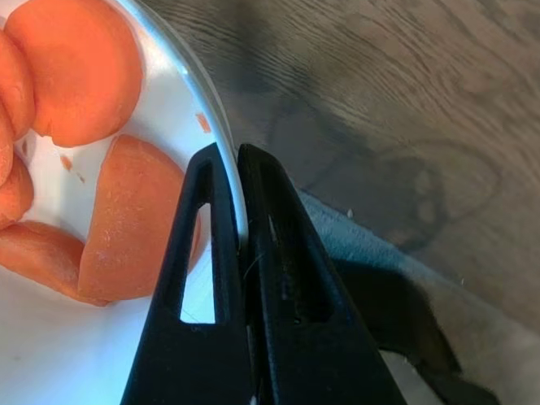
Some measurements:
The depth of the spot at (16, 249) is 5.9 inches.
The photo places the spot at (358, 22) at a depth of 25.0 inches.
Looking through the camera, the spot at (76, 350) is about 5.9 inches away.
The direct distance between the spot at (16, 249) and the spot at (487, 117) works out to 25.9 inches.
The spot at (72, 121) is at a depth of 5.3 inches.
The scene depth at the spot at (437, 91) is 26.7 inches.
